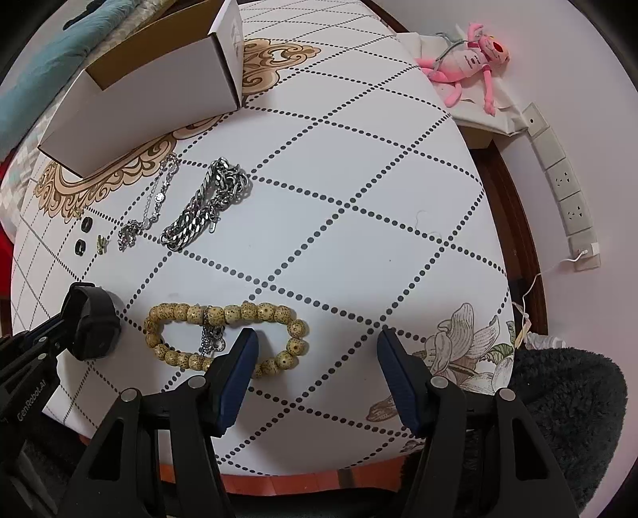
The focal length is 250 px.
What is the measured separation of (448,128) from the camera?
0.469 ft

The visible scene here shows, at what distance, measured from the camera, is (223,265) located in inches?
5.08

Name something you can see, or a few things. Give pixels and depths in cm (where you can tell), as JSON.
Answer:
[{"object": "beaded bracelet", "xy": [223, 311]}, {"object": "thin silver chain", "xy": [155, 203]}, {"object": "heavy silver chain", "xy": [207, 207]}, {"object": "table", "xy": [359, 179], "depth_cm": 13.6}, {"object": "pink plush toy", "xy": [470, 60]}]

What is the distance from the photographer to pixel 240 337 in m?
0.105

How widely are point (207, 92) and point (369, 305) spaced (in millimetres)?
171

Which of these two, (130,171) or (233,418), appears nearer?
(233,418)

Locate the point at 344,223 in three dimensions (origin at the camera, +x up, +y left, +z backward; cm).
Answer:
(2.6, -1.5, -13.2)

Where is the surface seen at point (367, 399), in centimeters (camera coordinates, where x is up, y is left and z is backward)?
(-6.9, -2.7, -11.7)

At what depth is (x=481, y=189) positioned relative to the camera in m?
0.137

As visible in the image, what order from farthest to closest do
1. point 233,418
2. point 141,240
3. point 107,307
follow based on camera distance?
point 141,240
point 107,307
point 233,418

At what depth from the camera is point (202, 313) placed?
0.119 m

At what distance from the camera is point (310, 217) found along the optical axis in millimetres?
133

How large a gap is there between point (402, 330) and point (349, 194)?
0.081m

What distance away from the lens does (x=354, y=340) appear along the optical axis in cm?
12.3

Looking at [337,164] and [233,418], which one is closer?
[233,418]

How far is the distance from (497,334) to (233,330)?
158 millimetres

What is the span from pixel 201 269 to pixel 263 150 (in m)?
0.083

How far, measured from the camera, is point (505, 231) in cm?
57.9
